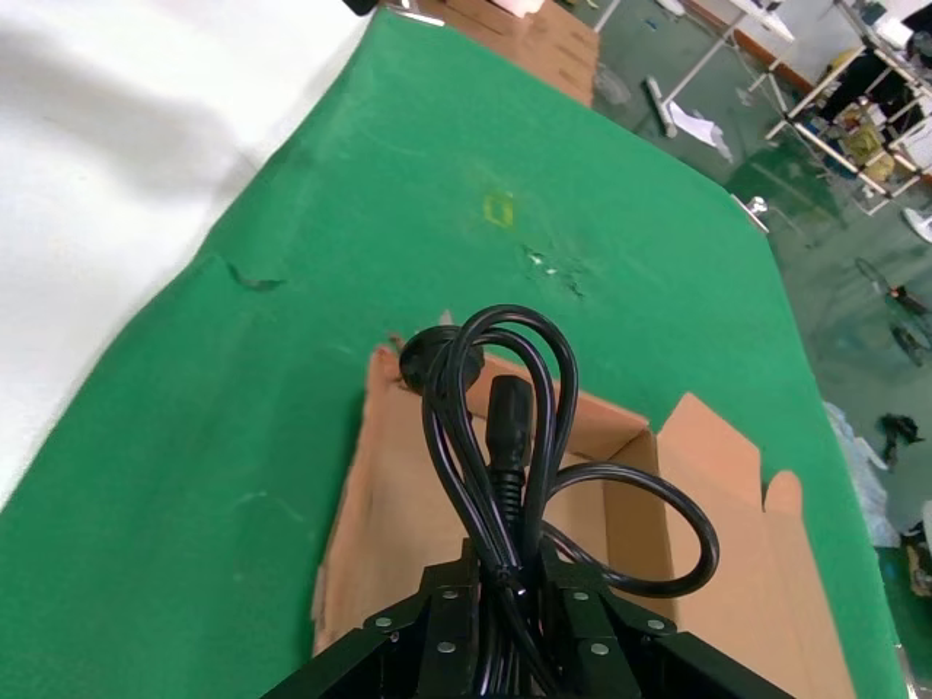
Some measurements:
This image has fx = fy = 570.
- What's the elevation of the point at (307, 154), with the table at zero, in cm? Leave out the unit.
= 3
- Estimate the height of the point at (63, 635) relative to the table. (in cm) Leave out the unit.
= 0
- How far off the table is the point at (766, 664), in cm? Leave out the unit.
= 2
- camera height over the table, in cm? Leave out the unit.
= 31
